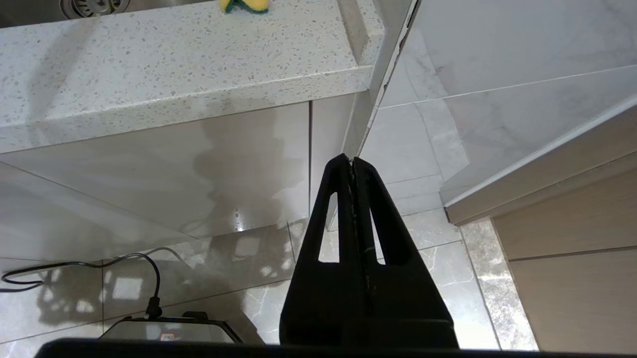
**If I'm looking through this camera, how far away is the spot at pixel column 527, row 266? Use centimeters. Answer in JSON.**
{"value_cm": 87.7}

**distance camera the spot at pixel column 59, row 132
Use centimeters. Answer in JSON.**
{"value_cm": 26.8}

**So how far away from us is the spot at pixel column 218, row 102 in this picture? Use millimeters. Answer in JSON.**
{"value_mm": 277}

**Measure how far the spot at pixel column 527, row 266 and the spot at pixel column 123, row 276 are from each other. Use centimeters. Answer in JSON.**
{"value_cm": 116.0}

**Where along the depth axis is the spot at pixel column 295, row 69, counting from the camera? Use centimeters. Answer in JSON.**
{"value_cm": 27.2}

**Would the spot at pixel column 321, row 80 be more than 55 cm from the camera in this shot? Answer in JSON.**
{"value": false}

